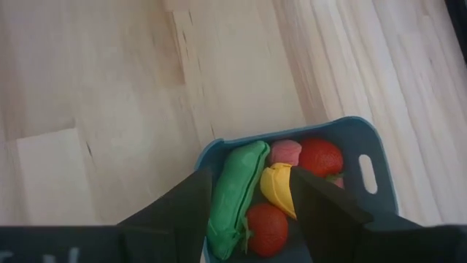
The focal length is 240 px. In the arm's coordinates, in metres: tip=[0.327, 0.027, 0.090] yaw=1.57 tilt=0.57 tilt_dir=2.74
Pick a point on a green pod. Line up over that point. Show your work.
Green pod: at (244, 164)
Where the gripper would land: (221, 172)
Error right in the image ≈ 0.016 m
Error up in the image ≈ 0.006 m
Image right, in the arm's axes = (cos(yaw), sin(yaw)) = (cos(1.57), sin(1.57)) = (0.001, 1.000)
Image up, in the arm's axes = (-sin(yaw), cos(yaw)) = (-1.000, 0.001)
Move = error right × image right + error up × image up = 0.016 × (0.001, 1.000) + 0.006 × (-1.000, 0.001) = (-0.006, 0.016) m
Target = tip + move = (0.327, 0.027) + (-0.006, 0.016) = (0.321, 0.043) m
Length of the move = √((-0.006)² + 0.016²) = 0.017 m
Lined up already (within 0.02 m)? 0.017 < 0.02, so yes
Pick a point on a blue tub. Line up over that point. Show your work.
Blue tub: at (349, 131)
Where the gripper would land: (221, 172)
Error right in the image ≈ 0.107 m
Error up in the image ≈ 0.033 m
Image right, in the arm's axes = (cos(yaw), sin(yaw)) = (cos(1.57), sin(1.57)) = (0.001, 1.000)
Image up, in the arm's axes = (-sin(yaw), cos(yaw)) = (-1.000, 0.001)
Move = error right × image right + error up × image up = 0.107 × (0.001, 1.000) + 0.033 × (-1.000, 0.001) = (-0.033, 0.107) m
Target = tip + move = (0.327, 0.027) + (-0.033, 0.107) = (0.294, 0.134) m
Length of the move = √((-0.033)² + 0.107²) = 0.112 m
Lined up already (within 0.02 m)? 0.112 ≥ 0.02, so no
